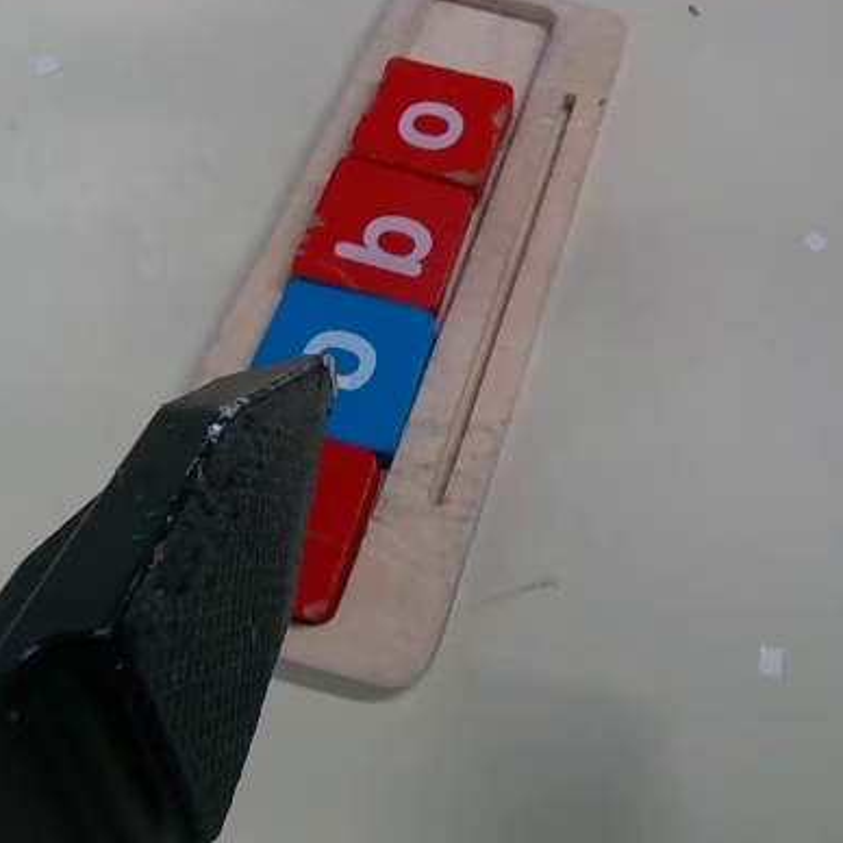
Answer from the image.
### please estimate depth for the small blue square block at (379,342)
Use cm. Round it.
17 cm

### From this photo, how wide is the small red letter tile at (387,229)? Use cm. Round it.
3 cm

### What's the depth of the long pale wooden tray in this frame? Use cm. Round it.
22 cm

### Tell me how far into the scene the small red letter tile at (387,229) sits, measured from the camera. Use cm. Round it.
18 cm

